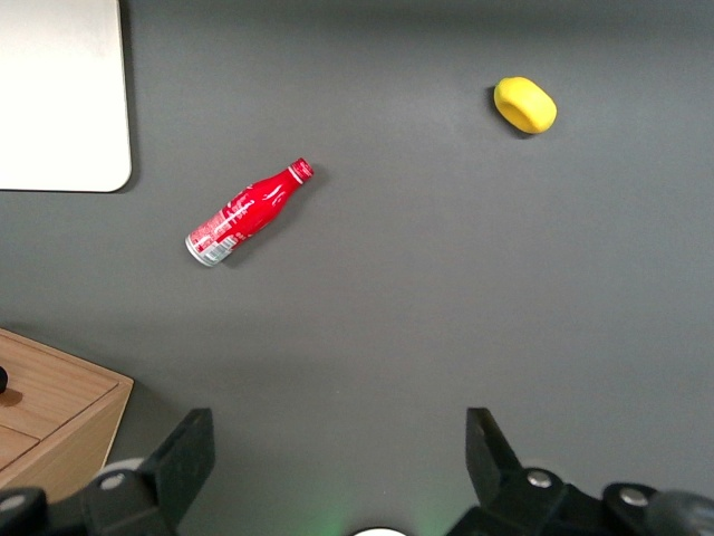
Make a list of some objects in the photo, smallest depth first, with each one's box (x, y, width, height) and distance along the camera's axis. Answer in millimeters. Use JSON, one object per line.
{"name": "yellow object", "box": [494, 77, 63, 57], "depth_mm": 527}
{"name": "wooden drawer box", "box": [0, 329, 133, 172], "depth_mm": 531}
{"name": "red soda bottle", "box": [185, 159, 128, 108], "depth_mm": 561}
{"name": "silver metal panel", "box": [0, 0, 131, 191], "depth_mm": 570}

